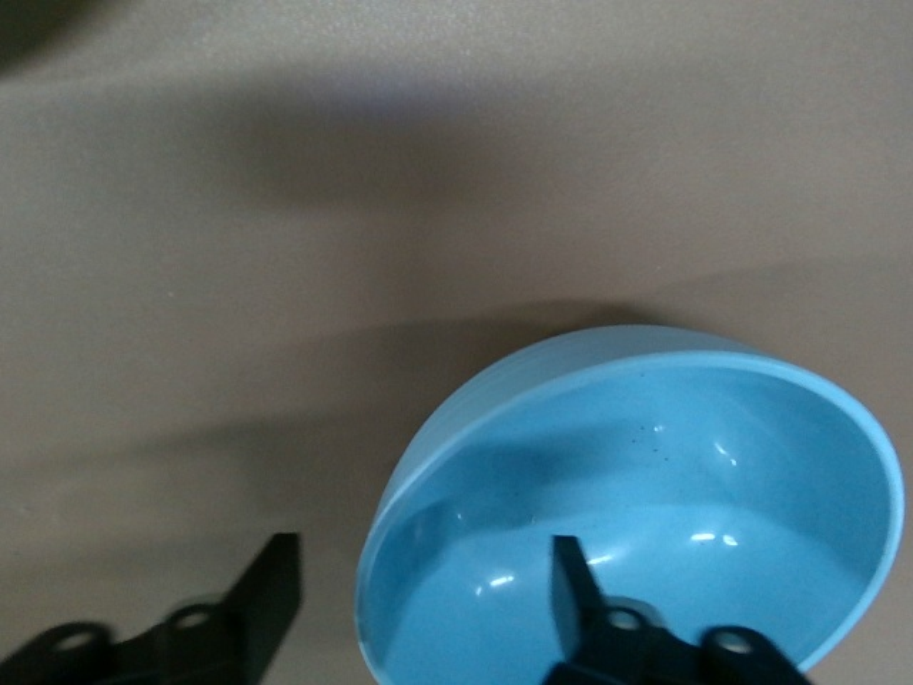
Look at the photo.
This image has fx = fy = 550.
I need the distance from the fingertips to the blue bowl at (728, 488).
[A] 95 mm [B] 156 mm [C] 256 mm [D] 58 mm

A

